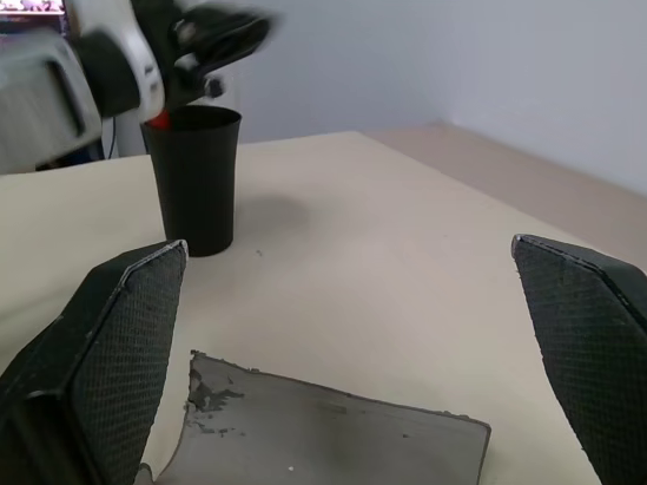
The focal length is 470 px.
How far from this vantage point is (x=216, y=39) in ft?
0.85

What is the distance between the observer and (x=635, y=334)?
6.6 centimetres

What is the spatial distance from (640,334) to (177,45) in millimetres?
259

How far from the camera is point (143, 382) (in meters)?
0.08

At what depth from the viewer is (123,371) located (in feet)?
0.22

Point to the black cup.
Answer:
[192,179]

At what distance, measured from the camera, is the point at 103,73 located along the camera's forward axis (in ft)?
0.78

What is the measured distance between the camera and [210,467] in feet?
0.72

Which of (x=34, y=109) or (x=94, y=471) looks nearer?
(x=94, y=471)

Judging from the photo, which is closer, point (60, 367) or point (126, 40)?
point (60, 367)

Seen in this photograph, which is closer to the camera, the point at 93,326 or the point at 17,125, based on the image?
the point at 93,326

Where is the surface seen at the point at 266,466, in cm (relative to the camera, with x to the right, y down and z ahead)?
(-2.7, 10.5, 21.9)

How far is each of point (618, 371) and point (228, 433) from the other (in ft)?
0.67

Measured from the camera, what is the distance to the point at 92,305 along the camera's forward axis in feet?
0.22

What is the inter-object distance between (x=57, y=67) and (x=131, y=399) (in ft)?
0.69

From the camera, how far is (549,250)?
0.09 meters

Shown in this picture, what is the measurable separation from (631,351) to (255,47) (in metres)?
0.27

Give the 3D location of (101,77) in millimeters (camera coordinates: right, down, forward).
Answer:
(-117, -87, 237)
